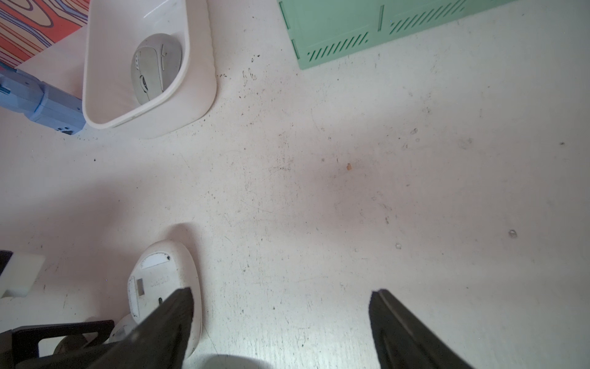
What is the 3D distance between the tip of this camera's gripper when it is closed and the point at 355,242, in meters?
0.117

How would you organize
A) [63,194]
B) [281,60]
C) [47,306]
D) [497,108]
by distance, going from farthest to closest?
[63,194] → [47,306] → [281,60] → [497,108]

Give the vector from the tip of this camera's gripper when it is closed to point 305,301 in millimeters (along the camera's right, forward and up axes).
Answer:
(19, 101, -53)

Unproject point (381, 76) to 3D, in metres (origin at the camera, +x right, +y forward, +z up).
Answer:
(0.101, 0.216, 0.105)

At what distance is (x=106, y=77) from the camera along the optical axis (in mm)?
287

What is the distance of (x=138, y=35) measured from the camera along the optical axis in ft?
1.159

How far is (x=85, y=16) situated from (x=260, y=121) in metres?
0.510

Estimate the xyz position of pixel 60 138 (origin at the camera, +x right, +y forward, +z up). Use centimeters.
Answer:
(-40.6, 37.1, 7.7)

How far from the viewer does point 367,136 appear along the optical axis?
20.9 cm

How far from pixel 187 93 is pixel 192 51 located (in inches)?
1.60

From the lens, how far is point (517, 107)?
0.577 feet

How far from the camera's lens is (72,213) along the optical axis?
0.321m

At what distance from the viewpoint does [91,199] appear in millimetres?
314

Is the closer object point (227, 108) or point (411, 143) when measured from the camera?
point (411, 143)

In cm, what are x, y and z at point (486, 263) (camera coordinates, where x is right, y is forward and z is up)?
(15.8, 16.2, -5.8)

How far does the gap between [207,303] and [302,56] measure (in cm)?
27.4

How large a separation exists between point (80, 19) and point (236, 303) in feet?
2.083

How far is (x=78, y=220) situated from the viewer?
1.030 ft

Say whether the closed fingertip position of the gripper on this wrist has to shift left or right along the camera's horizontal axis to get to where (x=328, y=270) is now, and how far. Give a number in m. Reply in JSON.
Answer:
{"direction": "right", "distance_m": 0.039}

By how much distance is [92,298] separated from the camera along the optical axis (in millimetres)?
275

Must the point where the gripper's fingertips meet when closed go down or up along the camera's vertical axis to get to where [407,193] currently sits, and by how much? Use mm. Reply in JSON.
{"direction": "up", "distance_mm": 43}

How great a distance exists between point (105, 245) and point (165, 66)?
0.242 m

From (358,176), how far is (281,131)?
0.098m

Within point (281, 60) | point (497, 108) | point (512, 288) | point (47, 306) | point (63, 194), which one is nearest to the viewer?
point (512, 288)

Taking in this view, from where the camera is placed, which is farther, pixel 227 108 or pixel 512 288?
pixel 227 108

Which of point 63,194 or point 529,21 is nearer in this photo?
point 529,21

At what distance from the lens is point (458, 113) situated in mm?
188
